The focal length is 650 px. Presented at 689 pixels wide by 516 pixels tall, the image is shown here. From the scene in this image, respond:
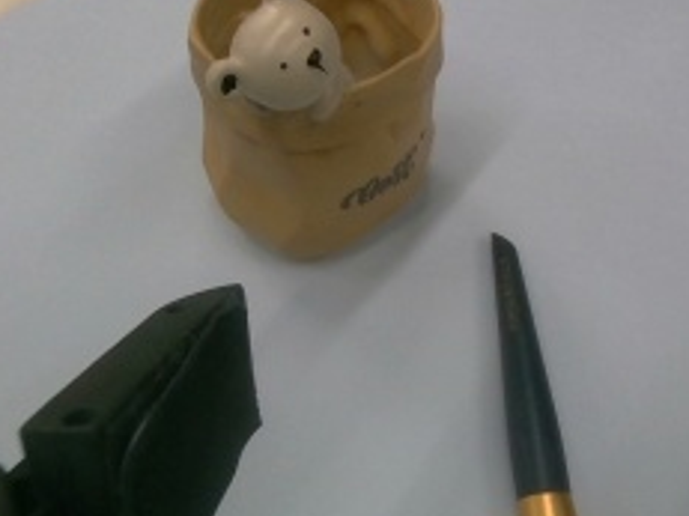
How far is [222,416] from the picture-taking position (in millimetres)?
87

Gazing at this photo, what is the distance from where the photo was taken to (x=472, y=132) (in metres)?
0.271

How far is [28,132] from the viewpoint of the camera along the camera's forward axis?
0.278 m

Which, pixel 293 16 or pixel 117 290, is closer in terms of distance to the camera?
pixel 293 16

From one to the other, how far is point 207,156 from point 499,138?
4.70 inches

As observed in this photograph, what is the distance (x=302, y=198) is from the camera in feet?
0.684

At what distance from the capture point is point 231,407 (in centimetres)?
8.9

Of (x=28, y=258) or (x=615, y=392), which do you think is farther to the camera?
(x=28, y=258)

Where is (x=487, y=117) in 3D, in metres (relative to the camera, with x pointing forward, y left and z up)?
(0.275, -0.063, 0.061)

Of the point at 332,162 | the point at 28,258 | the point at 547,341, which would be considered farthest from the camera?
the point at 28,258

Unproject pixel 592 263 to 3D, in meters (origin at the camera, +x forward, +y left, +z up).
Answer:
(0.236, -0.095, -0.002)

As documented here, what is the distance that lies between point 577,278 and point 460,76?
0.111 meters

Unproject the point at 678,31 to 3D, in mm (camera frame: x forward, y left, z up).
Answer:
(301, -166, 114)

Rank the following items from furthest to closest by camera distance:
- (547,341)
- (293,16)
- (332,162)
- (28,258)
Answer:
(28,258) > (547,341) > (332,162) > (293,16)

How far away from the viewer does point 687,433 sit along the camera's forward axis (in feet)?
0.657

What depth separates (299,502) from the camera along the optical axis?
19.8 centimetres

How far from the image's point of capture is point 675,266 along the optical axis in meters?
0.233

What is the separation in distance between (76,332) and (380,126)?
0.406 ft

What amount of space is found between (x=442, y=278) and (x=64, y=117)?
167mm

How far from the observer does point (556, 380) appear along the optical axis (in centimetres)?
21.3

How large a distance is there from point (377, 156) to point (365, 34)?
0.185 ft

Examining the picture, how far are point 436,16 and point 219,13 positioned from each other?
0.066m
